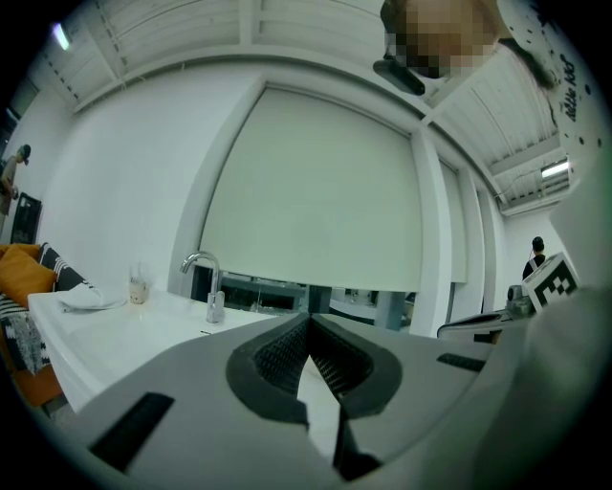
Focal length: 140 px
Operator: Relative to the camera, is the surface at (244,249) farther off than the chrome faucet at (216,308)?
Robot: yep
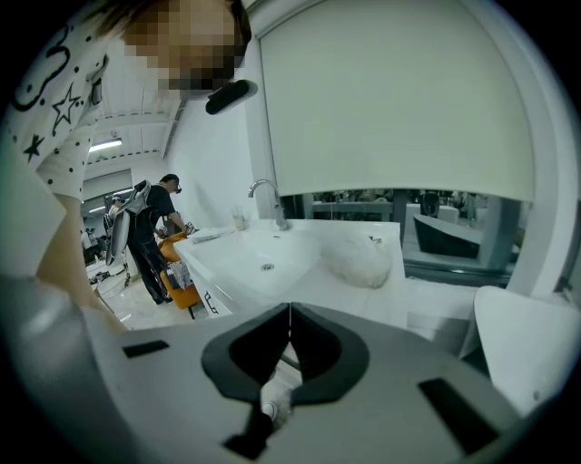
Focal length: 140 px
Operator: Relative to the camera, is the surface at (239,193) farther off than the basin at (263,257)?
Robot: yep
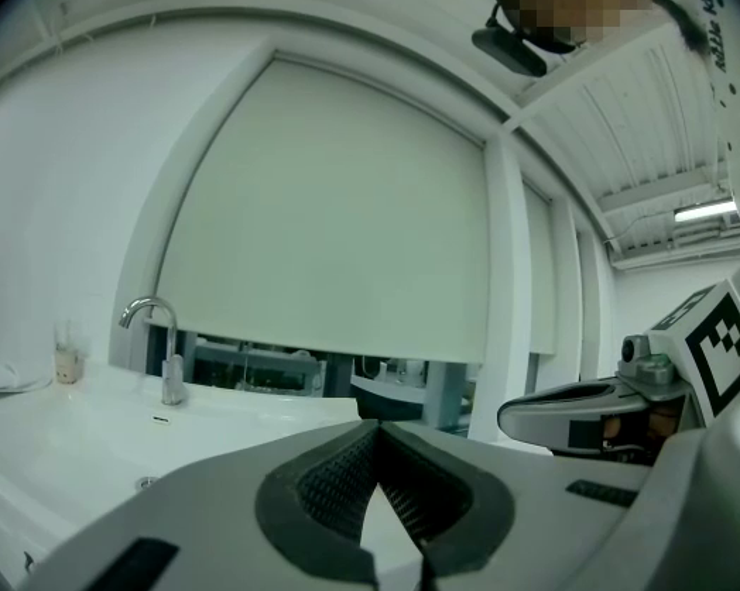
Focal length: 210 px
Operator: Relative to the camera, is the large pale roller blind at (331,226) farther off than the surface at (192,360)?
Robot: nope
